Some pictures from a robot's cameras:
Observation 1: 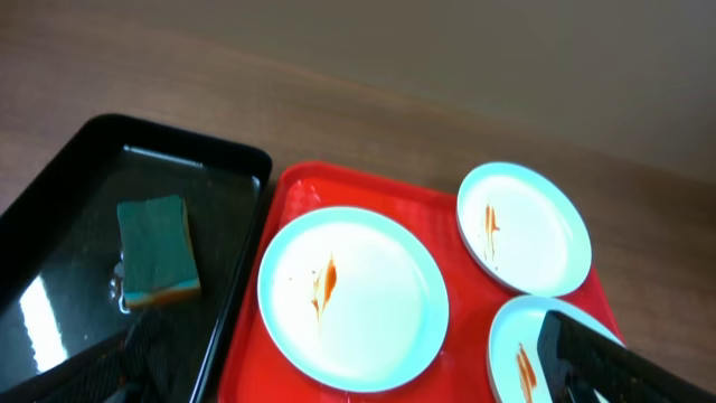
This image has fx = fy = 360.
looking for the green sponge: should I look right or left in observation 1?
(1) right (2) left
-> 2
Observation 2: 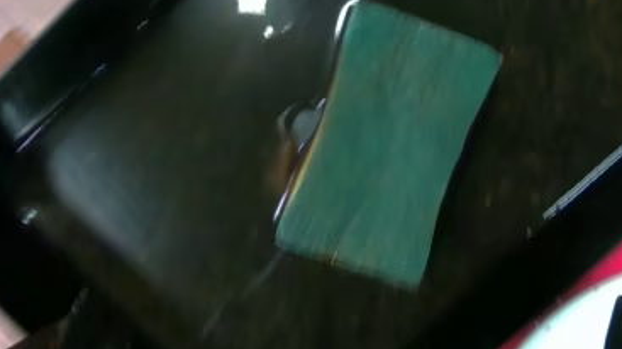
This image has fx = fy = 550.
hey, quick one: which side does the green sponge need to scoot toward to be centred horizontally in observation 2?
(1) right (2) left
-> 2
